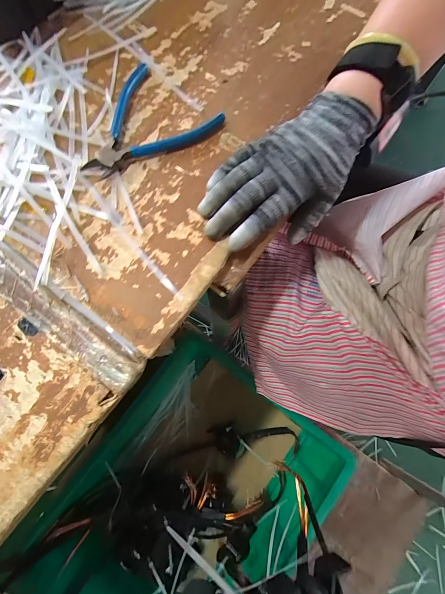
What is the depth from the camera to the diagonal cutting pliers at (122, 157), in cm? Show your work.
Opposite edges: (146, 64), (80, 171)
Actual size parallel to the image plane ≈ 13.1 cm
Size in pixels = sqrt((146 - 80)^2 + (171 - 64)^2) = 126 px
Focal length ≈ 280 px
Depth = focal length * actual size / size in pixels = 280 * 13.1 / 126 = 29.1 cm
